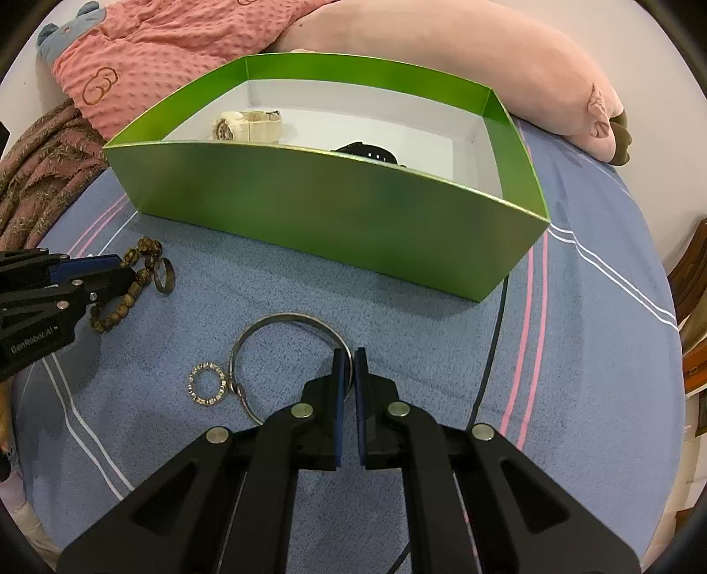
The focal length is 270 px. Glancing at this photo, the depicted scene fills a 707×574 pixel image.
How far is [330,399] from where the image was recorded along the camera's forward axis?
0.087m

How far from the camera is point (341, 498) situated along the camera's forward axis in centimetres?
9.6

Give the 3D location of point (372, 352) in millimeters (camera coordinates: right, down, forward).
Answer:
(12, 32, 133)

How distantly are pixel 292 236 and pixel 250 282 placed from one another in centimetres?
3.6

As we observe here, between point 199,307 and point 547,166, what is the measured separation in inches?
15.62

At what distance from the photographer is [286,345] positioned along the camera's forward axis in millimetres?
132

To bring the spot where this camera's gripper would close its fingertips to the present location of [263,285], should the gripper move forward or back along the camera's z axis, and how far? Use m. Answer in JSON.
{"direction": "forward", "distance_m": 0.019}

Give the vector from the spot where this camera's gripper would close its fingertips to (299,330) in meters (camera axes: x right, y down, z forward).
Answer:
(-0.026, -0.015, 0.007)

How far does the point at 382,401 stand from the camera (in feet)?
0.280

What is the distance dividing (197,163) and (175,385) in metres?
0.116

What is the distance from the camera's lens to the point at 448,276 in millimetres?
138

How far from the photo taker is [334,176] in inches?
4.11

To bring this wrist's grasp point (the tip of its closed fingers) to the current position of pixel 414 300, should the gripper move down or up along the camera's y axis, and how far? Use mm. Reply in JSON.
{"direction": "up", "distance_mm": 30}

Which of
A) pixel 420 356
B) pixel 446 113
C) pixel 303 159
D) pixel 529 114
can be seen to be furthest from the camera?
pixel 529 114

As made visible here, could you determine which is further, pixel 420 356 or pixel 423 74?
pixel 423 74

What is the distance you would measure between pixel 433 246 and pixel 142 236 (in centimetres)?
20.3

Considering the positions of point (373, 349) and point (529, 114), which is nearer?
point (373, 349)

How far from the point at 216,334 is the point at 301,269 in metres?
0.061

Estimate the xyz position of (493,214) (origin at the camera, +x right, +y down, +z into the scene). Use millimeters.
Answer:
(58, -29, 96)

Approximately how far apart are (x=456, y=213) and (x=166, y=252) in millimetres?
178

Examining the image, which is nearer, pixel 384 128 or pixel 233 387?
pixel 233 387

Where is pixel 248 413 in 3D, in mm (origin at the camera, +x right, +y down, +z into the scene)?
(-47, 59, 113)

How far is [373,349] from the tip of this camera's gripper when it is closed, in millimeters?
13

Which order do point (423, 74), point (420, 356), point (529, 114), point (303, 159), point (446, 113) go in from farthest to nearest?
1. point (529, 114)
2. point (446, 113)
3. point (423, 74)
4. point (420, 356)
5. point (303, 159)

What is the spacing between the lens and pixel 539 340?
13.9cm

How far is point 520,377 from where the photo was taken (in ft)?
0.419

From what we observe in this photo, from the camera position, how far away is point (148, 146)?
0.107 m
